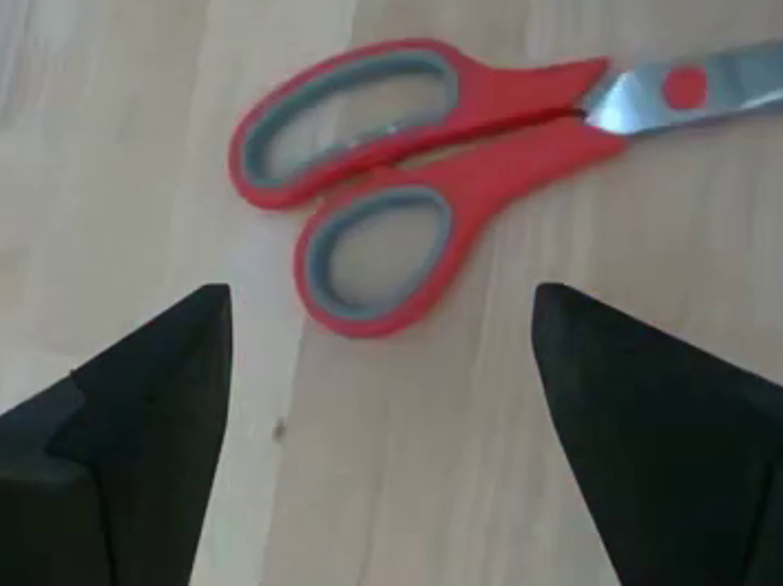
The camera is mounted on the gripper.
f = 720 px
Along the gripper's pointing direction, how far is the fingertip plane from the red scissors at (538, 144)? To be level with the red scissors at (538, 144), the gripper must still advance 70 millimeters.
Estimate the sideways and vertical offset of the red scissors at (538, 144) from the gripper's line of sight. The sideways and vertical offset from the gripper's axis to the red scissors at (538, 144) is 42 millimeters right and 8 millimeters up.
